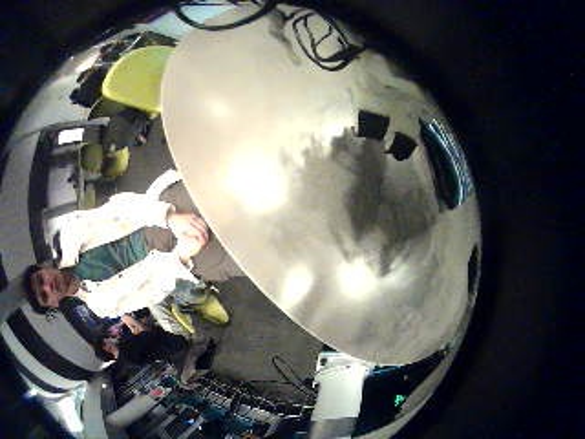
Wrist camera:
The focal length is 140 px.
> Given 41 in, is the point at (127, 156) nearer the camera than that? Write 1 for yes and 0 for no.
0
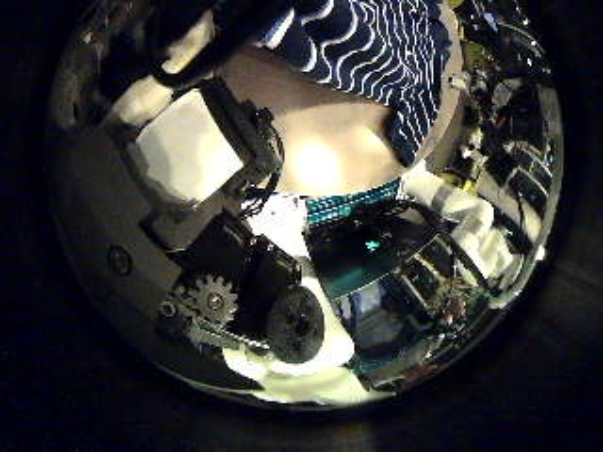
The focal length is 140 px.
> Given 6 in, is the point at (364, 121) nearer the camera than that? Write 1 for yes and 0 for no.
0
